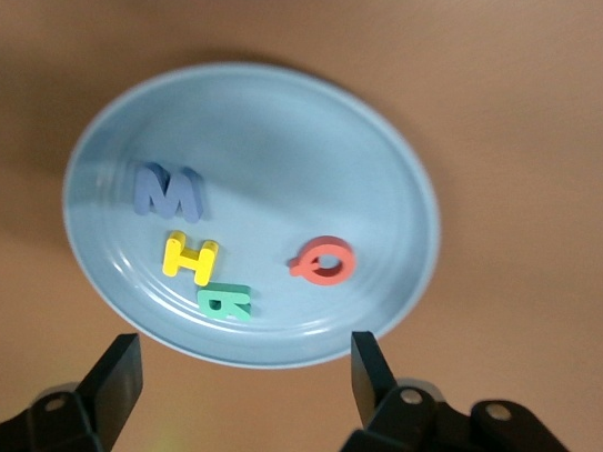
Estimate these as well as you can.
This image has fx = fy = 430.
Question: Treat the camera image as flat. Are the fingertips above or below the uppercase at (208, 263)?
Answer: below

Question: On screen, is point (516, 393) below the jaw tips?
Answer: yes

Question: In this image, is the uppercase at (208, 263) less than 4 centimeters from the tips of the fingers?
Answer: no

